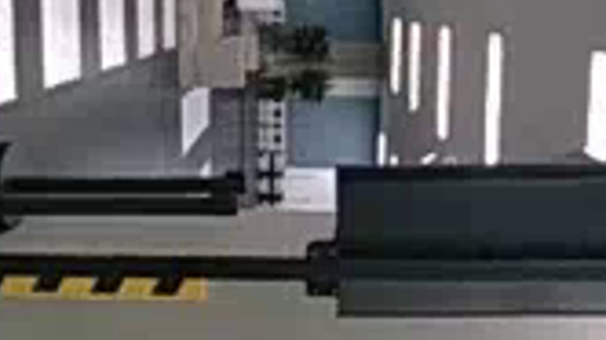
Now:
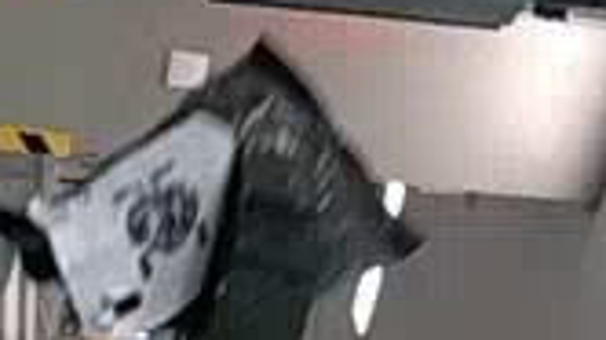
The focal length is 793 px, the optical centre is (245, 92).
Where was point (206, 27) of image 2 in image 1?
[341, 338]
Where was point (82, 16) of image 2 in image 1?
[214, 336]
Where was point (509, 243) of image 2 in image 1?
out of view
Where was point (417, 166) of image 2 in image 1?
out of view
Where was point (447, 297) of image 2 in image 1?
out of view
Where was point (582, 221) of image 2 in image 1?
out of view
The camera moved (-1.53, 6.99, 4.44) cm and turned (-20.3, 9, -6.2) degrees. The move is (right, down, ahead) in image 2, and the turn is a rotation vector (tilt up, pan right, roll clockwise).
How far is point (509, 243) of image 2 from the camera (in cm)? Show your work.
Same point in image 1: out of view, so can't triangulate
Depth ~ 347.0 cm
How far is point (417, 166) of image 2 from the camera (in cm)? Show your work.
Same point in image 1: out of view, so can't triangulate
Depth ~ 273.5 cm
